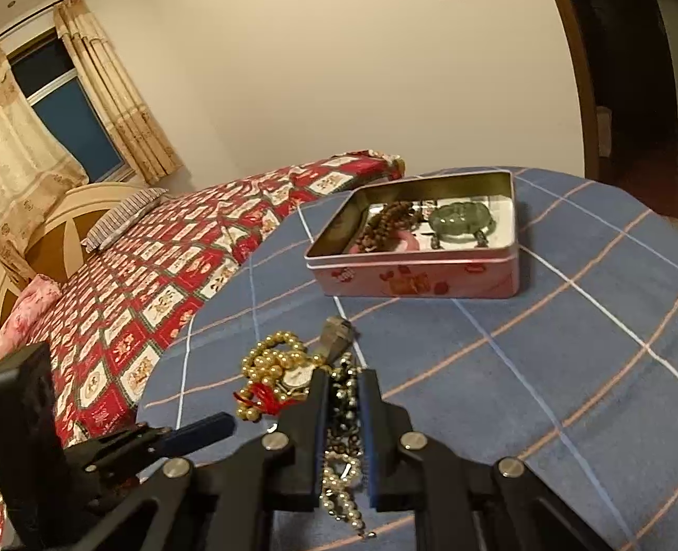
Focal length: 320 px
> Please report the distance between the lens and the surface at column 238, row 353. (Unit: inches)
12.2 inches
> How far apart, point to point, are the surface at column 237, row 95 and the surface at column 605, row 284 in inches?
87.7 inches
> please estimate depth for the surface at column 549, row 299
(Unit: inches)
8.4 inches
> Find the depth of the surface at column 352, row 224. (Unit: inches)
15.6 inches
